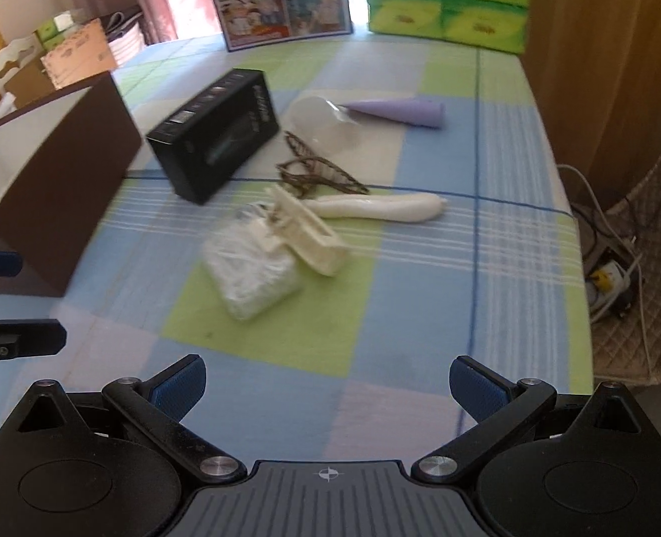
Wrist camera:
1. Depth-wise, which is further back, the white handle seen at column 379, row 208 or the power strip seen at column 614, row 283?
The power strip.
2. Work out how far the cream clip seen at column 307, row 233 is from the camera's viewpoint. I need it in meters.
About 0.257 m.
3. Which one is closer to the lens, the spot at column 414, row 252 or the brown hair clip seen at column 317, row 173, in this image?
The spot at column 414, row 252.
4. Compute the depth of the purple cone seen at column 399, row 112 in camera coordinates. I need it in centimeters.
About 36.0 cm.
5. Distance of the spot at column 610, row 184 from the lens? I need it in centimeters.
About 70.5 cm.
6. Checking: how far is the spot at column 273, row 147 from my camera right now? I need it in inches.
About 15.0 in.
